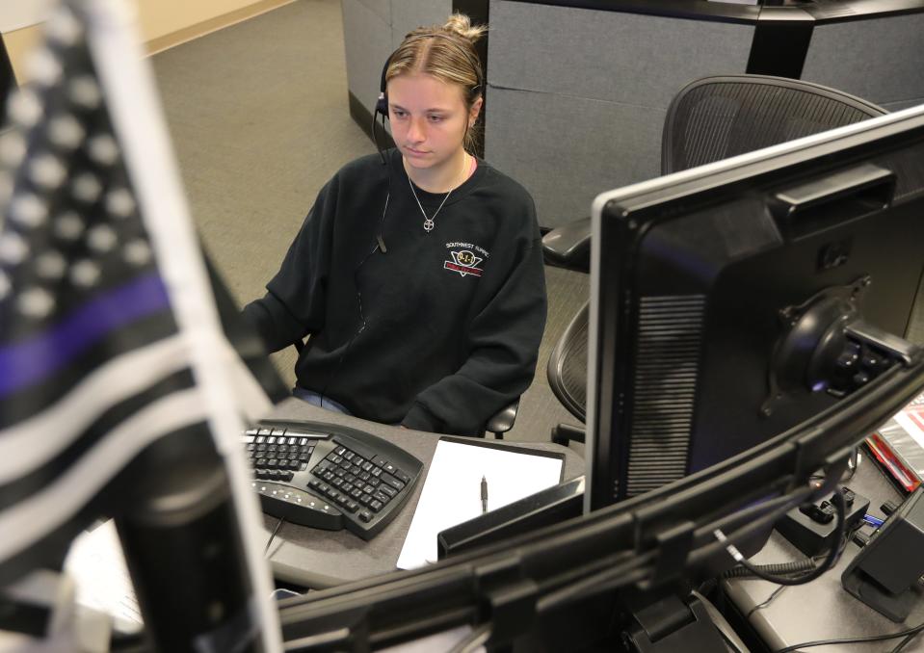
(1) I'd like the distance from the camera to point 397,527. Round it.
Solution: approximately 183 cm
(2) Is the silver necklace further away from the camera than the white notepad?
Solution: yes
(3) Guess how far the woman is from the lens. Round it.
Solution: approximately 231 cm
